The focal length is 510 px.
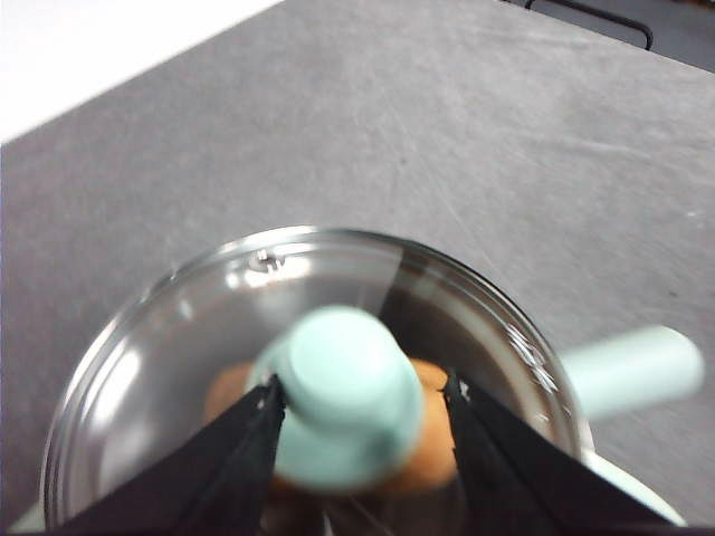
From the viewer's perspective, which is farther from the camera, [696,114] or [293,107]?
[696,114]

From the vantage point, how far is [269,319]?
20.1cm

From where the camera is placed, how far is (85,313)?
33.7cm

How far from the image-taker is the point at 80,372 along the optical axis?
0.16 m

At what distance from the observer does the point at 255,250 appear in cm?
19.6

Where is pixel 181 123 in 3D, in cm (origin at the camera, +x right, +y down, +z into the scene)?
(-17.0, -13.3, 46.9)

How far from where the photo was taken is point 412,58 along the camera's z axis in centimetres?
57.2

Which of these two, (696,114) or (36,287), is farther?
(696,114)

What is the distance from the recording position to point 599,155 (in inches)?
19.11

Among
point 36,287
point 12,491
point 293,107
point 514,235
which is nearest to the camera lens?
point 12,491

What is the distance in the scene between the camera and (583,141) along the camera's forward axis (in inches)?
19.60

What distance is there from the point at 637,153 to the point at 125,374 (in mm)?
490

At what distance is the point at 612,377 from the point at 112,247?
33.6 cm

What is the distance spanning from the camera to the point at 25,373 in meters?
0.31

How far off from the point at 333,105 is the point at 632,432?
1.251 ft

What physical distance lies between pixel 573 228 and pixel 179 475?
0.40 m

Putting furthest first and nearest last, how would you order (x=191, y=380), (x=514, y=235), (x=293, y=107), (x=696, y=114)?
(x=696, y=114), (x=293, y=107), (x=514, y=235), (x=191, y=380)

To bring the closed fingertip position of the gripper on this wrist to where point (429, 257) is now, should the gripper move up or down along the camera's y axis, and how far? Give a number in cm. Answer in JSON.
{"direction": "up", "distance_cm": 3.4}

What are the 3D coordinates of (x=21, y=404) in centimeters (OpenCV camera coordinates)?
(-20.0, 8.0, 29.6)

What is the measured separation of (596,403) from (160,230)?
319 mm

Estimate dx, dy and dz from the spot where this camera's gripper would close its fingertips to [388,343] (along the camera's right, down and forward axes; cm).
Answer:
(0.5, -1.0, 0.9)

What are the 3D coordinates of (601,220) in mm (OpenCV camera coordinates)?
(199, -40, 430)

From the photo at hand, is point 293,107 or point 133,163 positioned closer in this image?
point 133,163

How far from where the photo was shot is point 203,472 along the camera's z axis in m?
0.08

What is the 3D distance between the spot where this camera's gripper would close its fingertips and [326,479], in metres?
0.03

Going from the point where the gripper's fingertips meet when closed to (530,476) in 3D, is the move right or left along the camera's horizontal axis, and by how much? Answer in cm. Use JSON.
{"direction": "right", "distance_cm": 2.4}

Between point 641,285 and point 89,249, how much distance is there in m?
0.41
